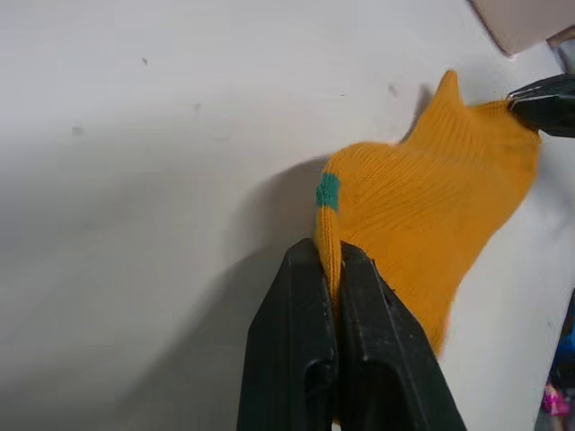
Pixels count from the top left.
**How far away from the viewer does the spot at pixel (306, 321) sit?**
62 mm

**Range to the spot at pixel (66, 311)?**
72 mm

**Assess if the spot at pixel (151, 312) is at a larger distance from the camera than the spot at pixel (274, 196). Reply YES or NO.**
NO

